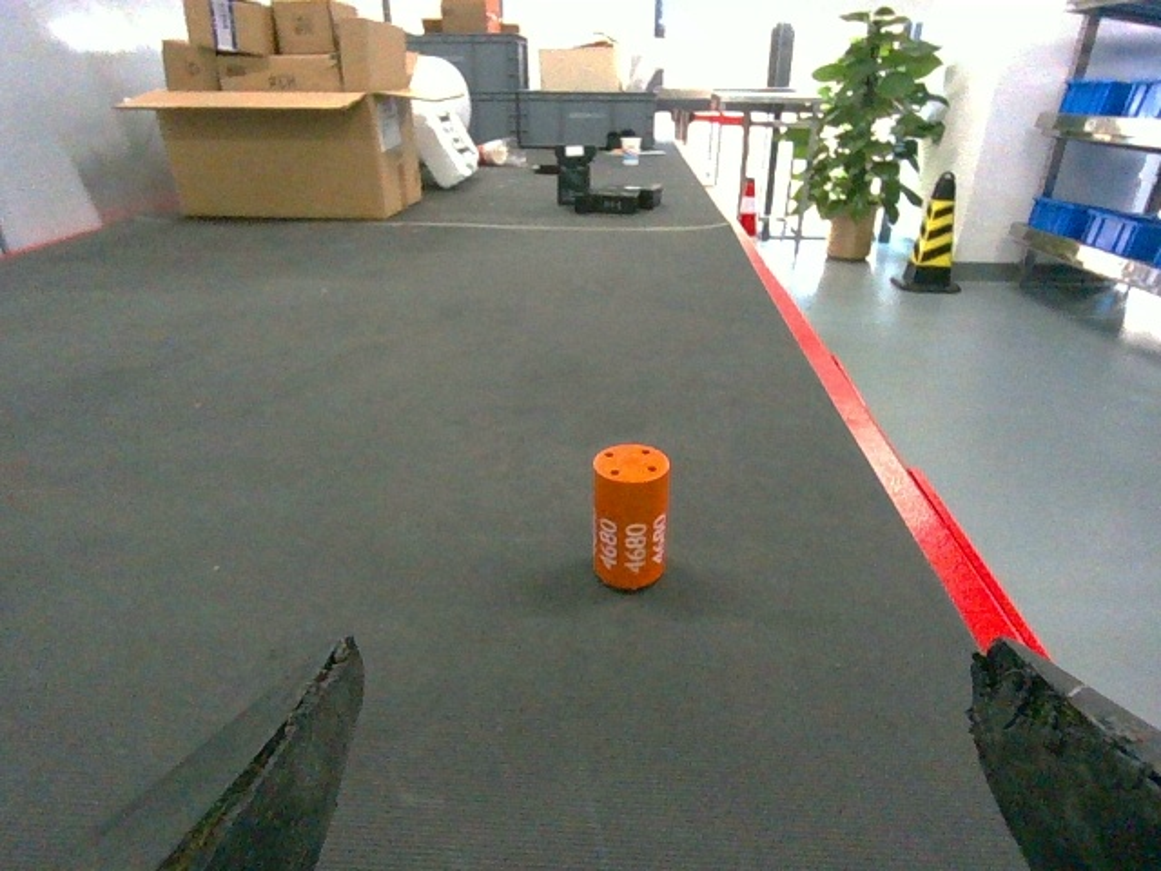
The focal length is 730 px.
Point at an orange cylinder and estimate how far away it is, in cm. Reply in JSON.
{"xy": [634, 518], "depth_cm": 41.5}
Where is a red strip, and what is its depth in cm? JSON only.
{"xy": [907, 510], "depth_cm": 52.7}
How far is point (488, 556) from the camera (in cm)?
47.4
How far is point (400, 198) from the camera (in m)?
1.63
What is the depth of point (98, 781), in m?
0.33
